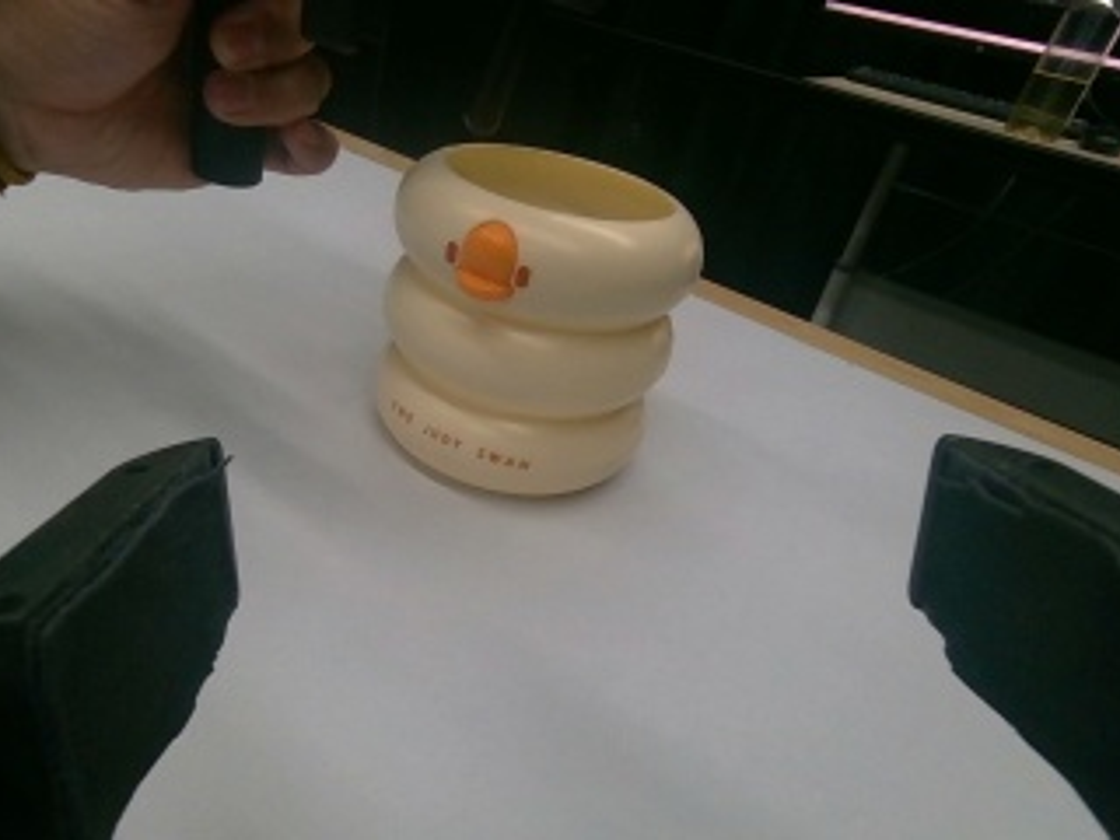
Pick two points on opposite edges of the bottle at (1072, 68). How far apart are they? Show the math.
Real span ~ 7.6 cm
Edges: (1045, 53), (1094, 80)
Span in the image = sqrt((1094 - 1045)**2 + (80 - 53)**2) = 56 px
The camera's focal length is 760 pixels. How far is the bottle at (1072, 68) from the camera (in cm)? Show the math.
Depth = focal length * real span / span in the image = 760 * 7.6 / 56 = 103.1 cm
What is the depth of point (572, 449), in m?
0.25
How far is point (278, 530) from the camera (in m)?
0.23
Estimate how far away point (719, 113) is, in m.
1.64
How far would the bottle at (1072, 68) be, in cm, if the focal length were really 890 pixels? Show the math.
Depth = focal length * real span / span in the image = 890 * 7.6 / 56 = 120.8 cm
